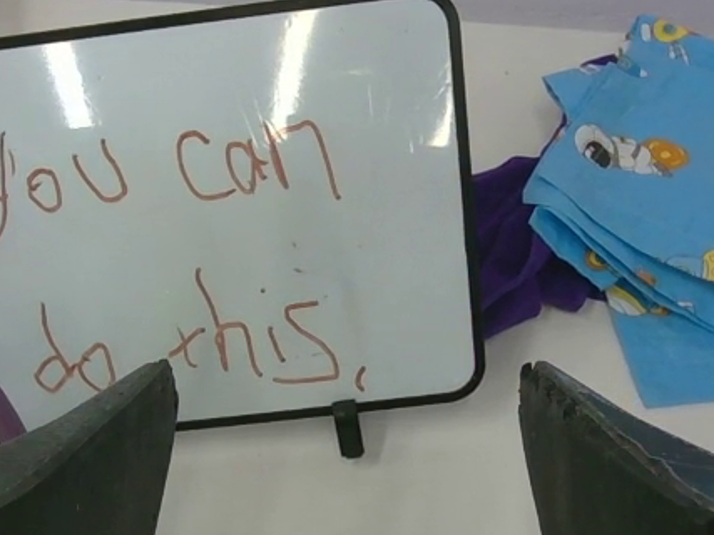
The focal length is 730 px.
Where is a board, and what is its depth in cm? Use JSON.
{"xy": [171, 186], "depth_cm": 35.9}
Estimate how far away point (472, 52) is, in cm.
65.6
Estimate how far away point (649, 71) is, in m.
0.555
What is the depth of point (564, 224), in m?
0.446
